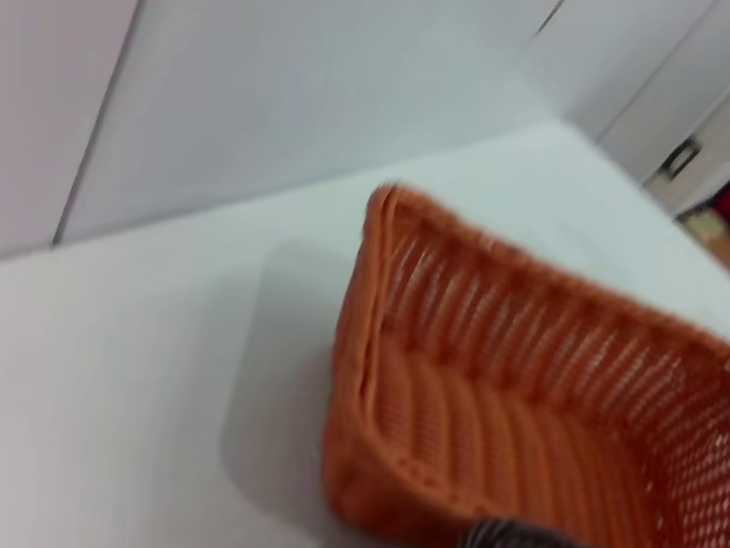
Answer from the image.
Q: Can you estimate how far the spot at <171, 18> is from the spot at <391, 37> in cm? Reply in plain English.
A: Best guess: 19.1cm.
Q: which is nearer, the spot at <281, 366> or the spot at <191, 483>
Reply in plain English.
A: The spot at <191, 483>.
Q: How far into the scene is the spot at <391, 37>, counting from the camera in cm? Reply in plain English.
A: Approximately 55.4cm.
Q: How much distance separates the camera from the spot at <433, 7> in cm? Reply in plain English.
A: 55.9cm from the camera.
